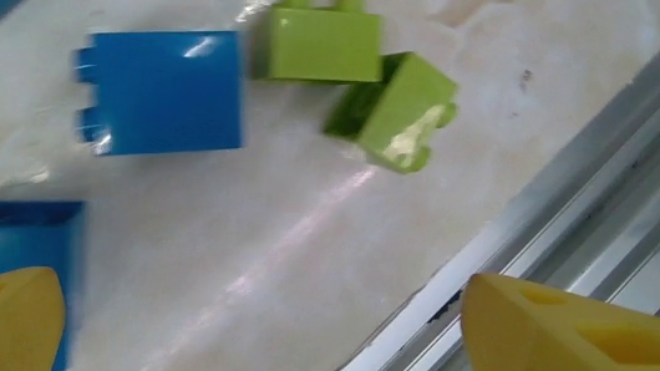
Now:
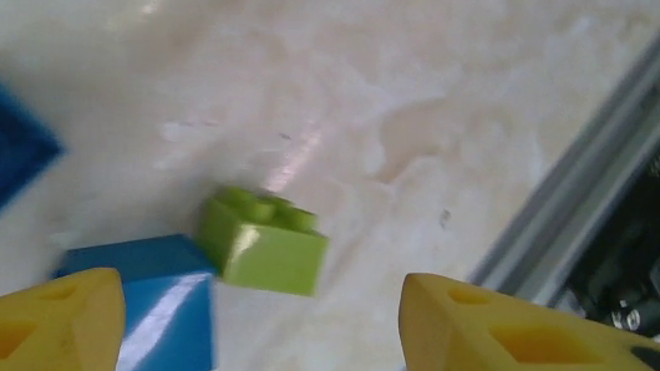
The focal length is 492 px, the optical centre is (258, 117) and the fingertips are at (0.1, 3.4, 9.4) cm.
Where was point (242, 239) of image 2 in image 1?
[283, 16]
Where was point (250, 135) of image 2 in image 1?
out of view
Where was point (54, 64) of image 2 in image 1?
out of view
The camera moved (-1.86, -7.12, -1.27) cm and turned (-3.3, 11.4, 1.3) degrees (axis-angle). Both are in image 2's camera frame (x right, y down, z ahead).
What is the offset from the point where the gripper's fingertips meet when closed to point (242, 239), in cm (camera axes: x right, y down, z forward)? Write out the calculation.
Same point in image 1: (283, 16)
Lens distortion: small
Without the rotation = (283, 16) rotated by (3.3, -11.4, -1.3) degrees = (181, -15)
Parallax in y = -15 - 239 = -254 px
Pixels from centre = -15 - 117 = -132 px
Depth = (focal length * move down - pixels from centre * move ahead) / parallax = (492 * (-7.12) - (-132) * (-1.27)) / (-254) = (-3503.04 - 167.64) / (-254) = -3670.68 / (-254) = 14.5 cm
Right of the camera = (x - centre x) * depth / focal length = (242 - 258) * 14.5 / 492 = -0.5 cm
Down from the camera = (y - centre y) * depth / focal length = (239 - 117) * 14.5 / 492 = 3.6 cm
Offset = (right, down, depth) - fingertips = (-0.5, 3.6, 14.5) - (0.1, 3.4, 9.4) = (-0.6, 0.2, 5.1) cm
Between the fingers? no
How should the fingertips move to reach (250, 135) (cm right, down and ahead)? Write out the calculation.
Same point in image 1: out of view, so can't triangulate
Estimated depth ~ 17.3 cm
Right of the camera = (x - centre x) * depth / focal length = (250 - 258) * 17.3 / 492 = -0.3 cm
Down from the camera = (y - centre y) * depth / focal length = (135 - 117) * 17.3 / 492 = 0.6 cm
Offset = (right, down, depth) - fingertips = (-0.3, 0.6, 17.3) - (0.1, 3.4, 9.4) = (-0.4, -2.8, 7.9) cm
Between the fingers? no
